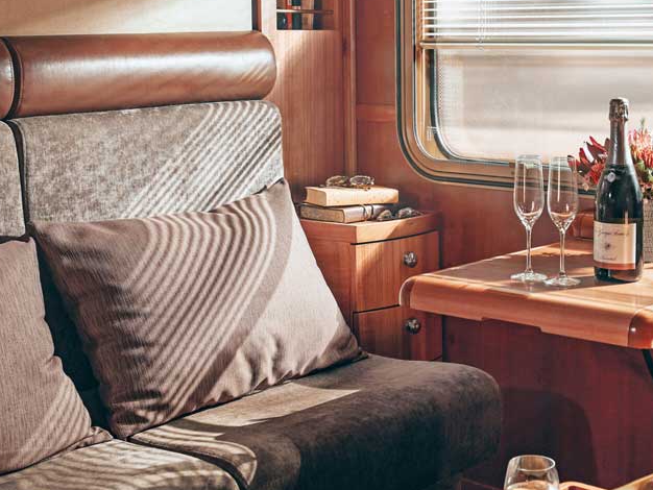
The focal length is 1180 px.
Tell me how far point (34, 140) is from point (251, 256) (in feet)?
1.96

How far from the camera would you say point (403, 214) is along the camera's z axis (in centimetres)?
366

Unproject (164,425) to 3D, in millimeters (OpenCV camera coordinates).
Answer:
(-362, 403, 2719)

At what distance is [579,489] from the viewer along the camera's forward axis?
241 centimetres

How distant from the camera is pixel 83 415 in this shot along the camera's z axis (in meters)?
2.61

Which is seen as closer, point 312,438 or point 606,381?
point 312,438

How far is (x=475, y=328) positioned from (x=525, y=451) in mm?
402

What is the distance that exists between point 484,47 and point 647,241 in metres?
0.99

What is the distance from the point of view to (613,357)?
131 inches

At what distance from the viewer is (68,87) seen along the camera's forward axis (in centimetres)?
301

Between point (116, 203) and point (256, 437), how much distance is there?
0.81 meters

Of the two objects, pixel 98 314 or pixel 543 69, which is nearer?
pixel 98 314

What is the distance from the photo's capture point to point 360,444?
2629 mm

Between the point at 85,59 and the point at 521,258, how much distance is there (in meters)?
1.25

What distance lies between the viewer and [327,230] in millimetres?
3516

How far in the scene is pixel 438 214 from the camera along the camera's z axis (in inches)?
146

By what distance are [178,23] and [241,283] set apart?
944 mm

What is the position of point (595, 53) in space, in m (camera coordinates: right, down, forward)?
(0.78, -0.55, 3.34)

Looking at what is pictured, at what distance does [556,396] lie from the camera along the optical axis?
349 centimetres

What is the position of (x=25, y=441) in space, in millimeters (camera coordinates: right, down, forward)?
(-601, 391, 2450)

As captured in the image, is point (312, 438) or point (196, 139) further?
point (196, 139)
